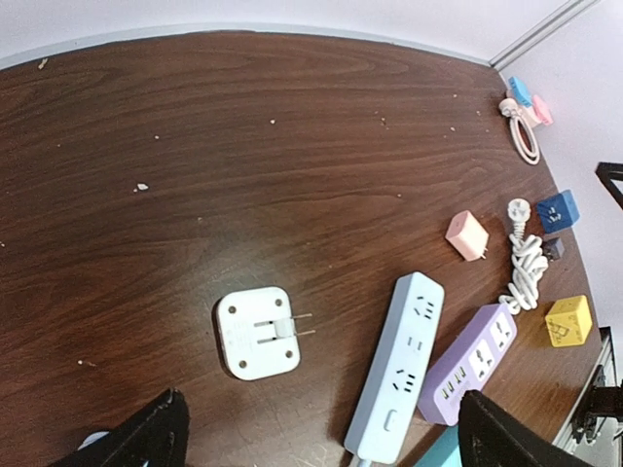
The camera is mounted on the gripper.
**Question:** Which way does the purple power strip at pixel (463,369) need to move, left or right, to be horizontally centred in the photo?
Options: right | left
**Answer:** left

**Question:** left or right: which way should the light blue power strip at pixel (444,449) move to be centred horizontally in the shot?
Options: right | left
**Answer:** left

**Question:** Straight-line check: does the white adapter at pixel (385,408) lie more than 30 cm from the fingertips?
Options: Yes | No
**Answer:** No

